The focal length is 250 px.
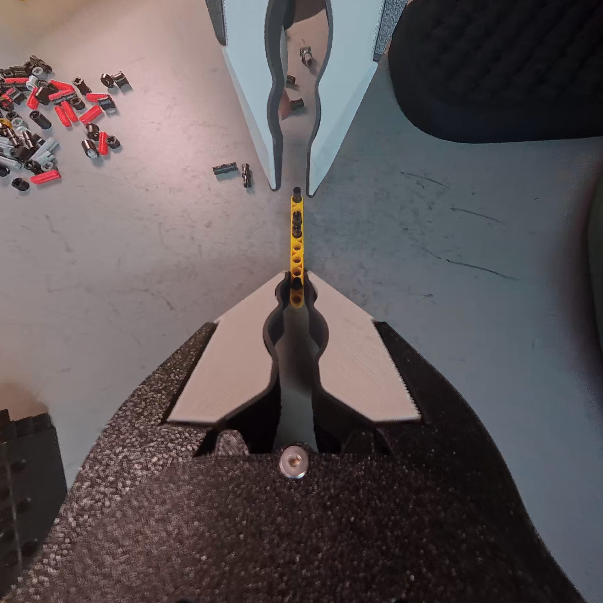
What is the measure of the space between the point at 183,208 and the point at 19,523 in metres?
0.169

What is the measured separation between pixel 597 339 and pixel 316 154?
19.2cm

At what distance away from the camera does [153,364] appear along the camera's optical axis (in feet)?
0.467

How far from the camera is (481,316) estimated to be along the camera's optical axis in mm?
150

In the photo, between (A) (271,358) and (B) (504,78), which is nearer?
(A) (271,358)

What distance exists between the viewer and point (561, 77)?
0.166 metres

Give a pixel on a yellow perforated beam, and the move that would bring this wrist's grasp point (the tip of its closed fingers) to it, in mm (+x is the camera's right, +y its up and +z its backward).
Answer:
(297, 248), offset (-2, 18, -3)

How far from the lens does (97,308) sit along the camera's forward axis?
149mm

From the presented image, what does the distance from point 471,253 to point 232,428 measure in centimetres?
16.9

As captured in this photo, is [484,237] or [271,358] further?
[484,237]

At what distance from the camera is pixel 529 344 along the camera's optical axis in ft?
0.480

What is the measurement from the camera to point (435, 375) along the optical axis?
2.99 inches

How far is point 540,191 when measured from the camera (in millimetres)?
170

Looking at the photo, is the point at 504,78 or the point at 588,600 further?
the point at 504,78

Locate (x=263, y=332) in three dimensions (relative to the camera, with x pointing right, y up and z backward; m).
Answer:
(-0.014, -0.011, -0.092)

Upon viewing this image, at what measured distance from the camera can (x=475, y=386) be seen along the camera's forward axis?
141 millimetres

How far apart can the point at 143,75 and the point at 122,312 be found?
0.181 metres

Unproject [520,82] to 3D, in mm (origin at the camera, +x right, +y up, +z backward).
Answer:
(143, 143, -165)
